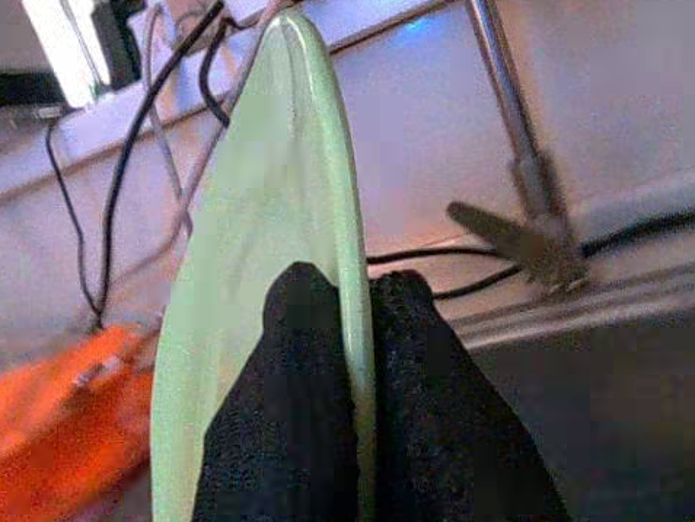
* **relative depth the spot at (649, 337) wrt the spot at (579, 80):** -61 mm
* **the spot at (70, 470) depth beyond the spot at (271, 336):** 285 mm
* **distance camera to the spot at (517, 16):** 385 mm
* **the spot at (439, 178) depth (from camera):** 434 mm
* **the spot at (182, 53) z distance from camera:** 429 mm
